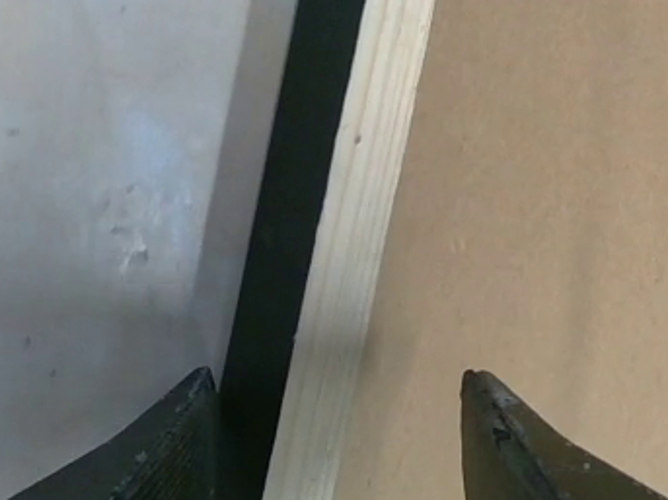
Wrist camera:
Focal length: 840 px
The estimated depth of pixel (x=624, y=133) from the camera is 0.21 metres.
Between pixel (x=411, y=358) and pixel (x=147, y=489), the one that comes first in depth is pixel (x=147, y=489).
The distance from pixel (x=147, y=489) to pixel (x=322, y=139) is 0.08 metres.
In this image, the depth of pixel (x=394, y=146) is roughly 0.16 metres.
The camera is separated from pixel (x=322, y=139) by 0.15 metres.
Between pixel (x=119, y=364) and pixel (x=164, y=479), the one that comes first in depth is pixel (x=164, y=479).
